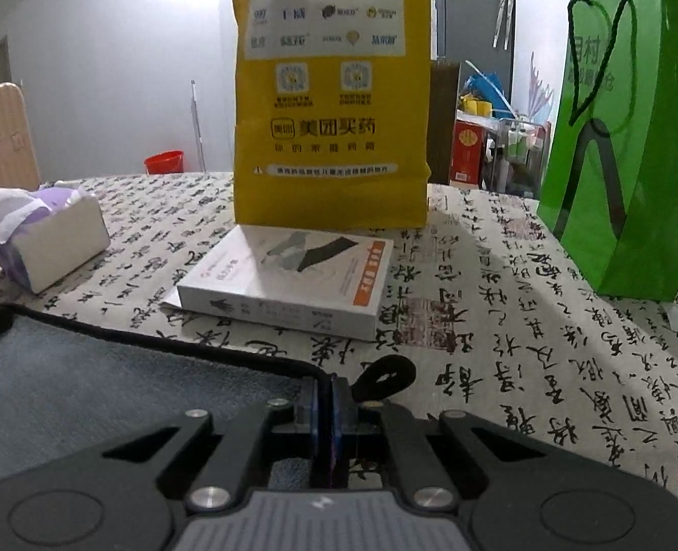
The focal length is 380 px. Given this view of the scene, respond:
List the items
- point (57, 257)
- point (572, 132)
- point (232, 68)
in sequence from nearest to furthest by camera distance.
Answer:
point (57, 257) < point (572, 132) < point (232, 68)

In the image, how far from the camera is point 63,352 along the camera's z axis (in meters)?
0.190

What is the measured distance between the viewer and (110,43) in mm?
2202

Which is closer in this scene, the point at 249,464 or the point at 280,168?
the point at 249,464

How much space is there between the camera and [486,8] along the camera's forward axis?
202.9 cm

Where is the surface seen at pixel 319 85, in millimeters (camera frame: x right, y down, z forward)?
(-13, -139, 254)

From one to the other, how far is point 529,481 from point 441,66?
0.994 meters

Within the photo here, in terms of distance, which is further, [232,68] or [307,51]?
[232,68]

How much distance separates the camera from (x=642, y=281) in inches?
9.48

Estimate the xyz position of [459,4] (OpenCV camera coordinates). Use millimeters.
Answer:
(859, -1919, 2078)

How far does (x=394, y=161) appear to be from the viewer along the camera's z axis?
30.0 centimetres

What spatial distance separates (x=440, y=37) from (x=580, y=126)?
8.455ft

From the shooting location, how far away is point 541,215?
381 mm

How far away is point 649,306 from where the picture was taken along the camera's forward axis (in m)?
0.242

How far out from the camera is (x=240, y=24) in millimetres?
244

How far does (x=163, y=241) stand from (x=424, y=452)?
33.9 cm

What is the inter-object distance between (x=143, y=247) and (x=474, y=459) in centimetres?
34.9

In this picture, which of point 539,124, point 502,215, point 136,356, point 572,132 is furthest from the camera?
point 539,124

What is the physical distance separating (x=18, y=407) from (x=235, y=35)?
2885 mm

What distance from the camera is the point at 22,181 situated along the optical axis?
0.463 metres

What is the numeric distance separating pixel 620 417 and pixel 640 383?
0.040m

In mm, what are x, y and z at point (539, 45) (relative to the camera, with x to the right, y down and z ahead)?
(1116, -1290, 1606)

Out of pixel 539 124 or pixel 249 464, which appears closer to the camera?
pixel 249 464
